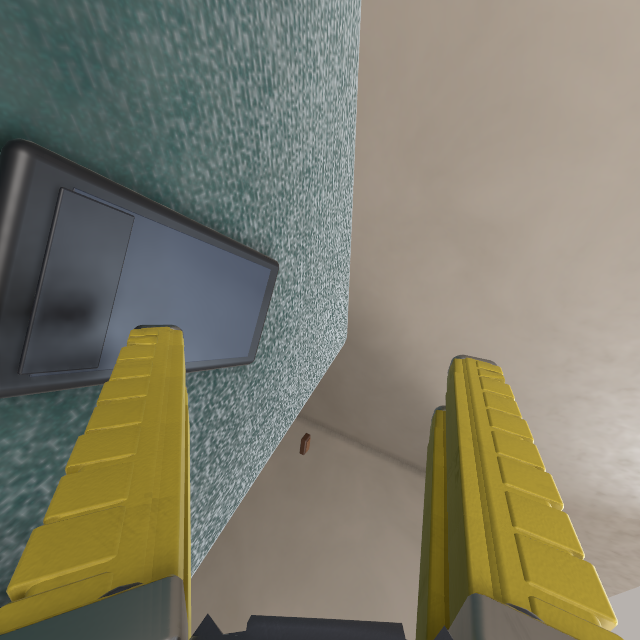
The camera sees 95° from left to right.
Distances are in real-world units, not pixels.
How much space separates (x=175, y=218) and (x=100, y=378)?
87mm

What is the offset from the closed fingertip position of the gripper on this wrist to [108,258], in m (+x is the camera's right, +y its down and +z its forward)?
(-0.089, -0.055, -0.018)

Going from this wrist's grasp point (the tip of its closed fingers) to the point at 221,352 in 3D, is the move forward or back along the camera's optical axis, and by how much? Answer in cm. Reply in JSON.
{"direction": "forward", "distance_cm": 6.7}

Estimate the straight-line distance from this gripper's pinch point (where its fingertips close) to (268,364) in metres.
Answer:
0.170

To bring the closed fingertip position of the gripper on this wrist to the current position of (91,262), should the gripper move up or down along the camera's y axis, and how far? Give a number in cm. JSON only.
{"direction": "up", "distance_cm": 5.2}

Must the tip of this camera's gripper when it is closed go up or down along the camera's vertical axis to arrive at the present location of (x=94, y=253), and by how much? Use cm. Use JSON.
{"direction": "up", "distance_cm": 5.6}

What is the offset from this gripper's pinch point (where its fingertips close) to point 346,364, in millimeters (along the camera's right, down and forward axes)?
(120, 169, 1154)

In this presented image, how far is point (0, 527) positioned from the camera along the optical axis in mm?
129

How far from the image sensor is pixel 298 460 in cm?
154.6

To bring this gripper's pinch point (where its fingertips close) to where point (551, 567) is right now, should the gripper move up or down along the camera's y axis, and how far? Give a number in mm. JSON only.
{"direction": "down", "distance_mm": 18}

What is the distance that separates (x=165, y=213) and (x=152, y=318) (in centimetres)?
5.4

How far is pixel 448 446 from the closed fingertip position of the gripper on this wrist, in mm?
66

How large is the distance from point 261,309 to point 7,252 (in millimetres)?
156

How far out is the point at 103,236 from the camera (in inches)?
4.80

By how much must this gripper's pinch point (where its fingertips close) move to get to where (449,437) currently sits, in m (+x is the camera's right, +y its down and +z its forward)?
(0.045, 0.011, -0.046)

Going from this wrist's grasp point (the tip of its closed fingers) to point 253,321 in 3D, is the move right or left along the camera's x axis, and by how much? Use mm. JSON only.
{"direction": "left", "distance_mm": 52}

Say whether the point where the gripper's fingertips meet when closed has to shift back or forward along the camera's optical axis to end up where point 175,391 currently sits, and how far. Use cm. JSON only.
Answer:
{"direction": "back", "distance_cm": 5.3}

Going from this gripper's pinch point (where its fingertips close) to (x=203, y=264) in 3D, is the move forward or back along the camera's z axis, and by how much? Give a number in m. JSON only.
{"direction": "forward", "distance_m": 0.031}

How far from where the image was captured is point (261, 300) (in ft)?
0.783

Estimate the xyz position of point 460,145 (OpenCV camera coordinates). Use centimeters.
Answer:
(32.8, -40.7, 68.1)
